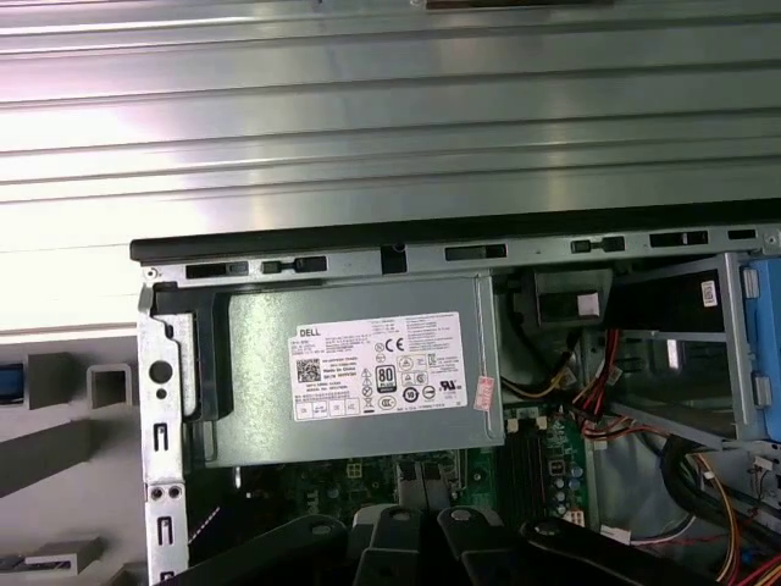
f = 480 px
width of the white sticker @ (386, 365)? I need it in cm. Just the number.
4
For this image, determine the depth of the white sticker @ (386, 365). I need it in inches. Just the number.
8
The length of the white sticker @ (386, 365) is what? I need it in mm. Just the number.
77
